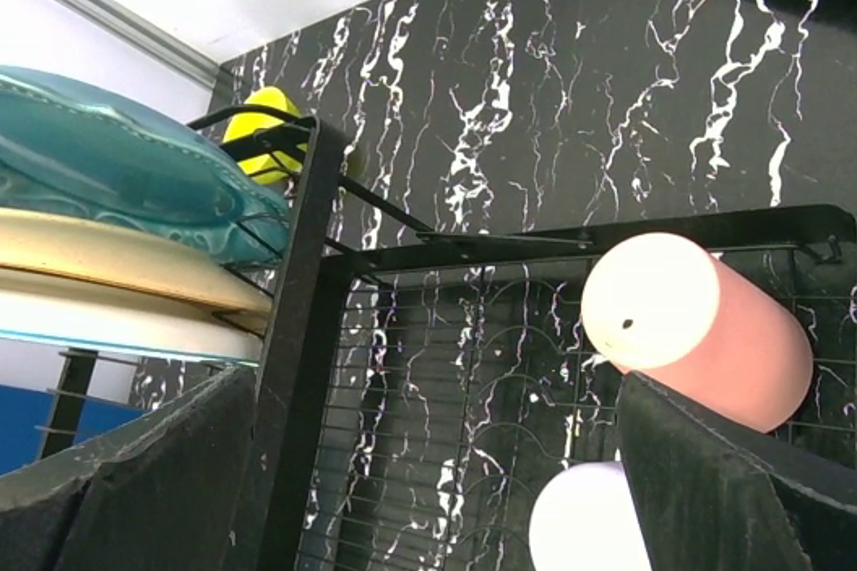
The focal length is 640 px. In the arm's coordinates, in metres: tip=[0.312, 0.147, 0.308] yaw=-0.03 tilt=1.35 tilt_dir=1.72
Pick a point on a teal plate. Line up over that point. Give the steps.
Teal plate: at (20, 138)
Where the gripper would land: (748, 495)
Gap right in the picture ≈ -0.210 m
Gap up in the picture ≈ 0.147 m
Picture right, in the arm's axes = (cos(yaw), sin(yaw)) = (cos(-0.03), sin(-0.03)) = (1.000, -0.030)
Picture up, in the arm's axes = (-sin(yaw), cos(yaw)) = (0.030, 1.000)
Move = gap right × picture right + gap up × picture up = -0.210 × (1.000, -0.030) + 0.147 × (0.030, 1.000) = (-0.206, 0.153) m
Target = tip + move = (0.312, 0.147) + (-0.206, 0.153) = (0.106, 0.300) m
Length of the move = √((-0.206)² + 0.153²) = 0.257 m
Lined up already (within 0.02 m)? 0.257 ≥ 0.02, so no
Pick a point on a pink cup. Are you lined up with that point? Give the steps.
Pink cup: at (669, 313)
Where the gripper would land: (748, 495)
Gap right in the picture ≈ 0.018 m, ignoring height (the point only appears left of the landing spot because of the viewpoint)
Gap up in the picture ≈ 0.057 m
Picture right, in the arm's axes = (cos(yaw), sin(yaw)) = (cos(-0.03), sin(-0.03)) = (1.000, -0.030)
Picture up, in the arm's axes = (-sin(yaw), cos(yaw)) = (0.030, 1.000)
Move = gap right × picture right + gap up × picture up = 0.018 × (1.000, -0.030) + 0.057 × (0.030, 1.000) = (0.020, 0.056) m
Target = tip + move = (0.312, 0.147) + (0.020, 0.056) = (0.332, 0.203) m
Length of the move = √(0.020² + 0.056²) = 0.059 m
Lined up (within 0.02 m)? 0.059 ≥ 0.02, so no
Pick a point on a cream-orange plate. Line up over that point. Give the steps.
Cream-orange plate: at (2, 237)
Where the gripper would land: (748, 495)
Gap right in the picture ≈ -0.137 m
Gap up in the picture ≈ 0.062 m
Picture right, in the arm's axes = (cos(yaw), sin(yaw)) = (cos(-0.03), sin(-0.03)) = (1.000, -0.030)
Picture up, in the arm's axes = (-sin(yaw), cos(yaw)) = (0.030, 1.000)
Move = gap right × picture right + gap up × picture up = -0.137 × (1.000, -0.030) + 0.062 × (0.030, 1.000) = (-0.135, 0.066) m
Target = tip + move = (0.312, 0.147) + (-0.135, 0.066) = (0.177, 0.213) m
Length of the move = √((-0.135)² + 0.066²) = 0.150 m
Lined up already (within 0.02 m)? 0.150 ≥ 0.02, so no
